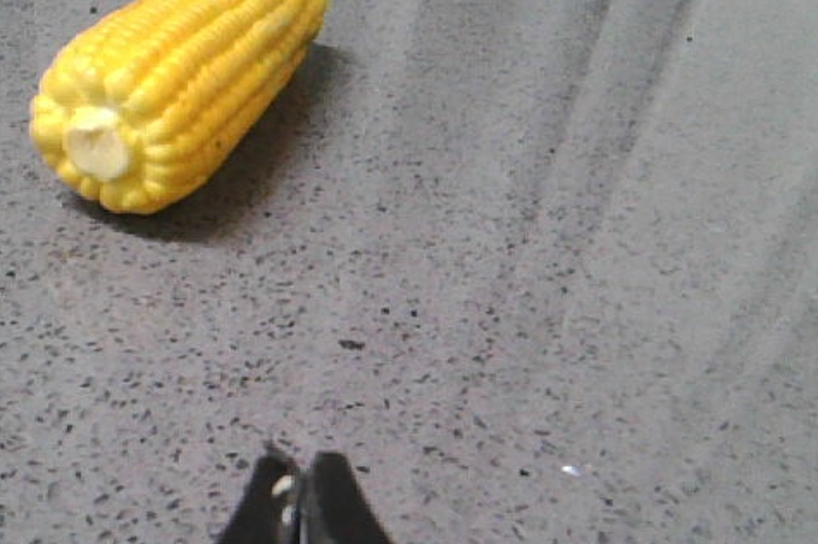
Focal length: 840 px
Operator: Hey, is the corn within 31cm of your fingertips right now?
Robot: Yes
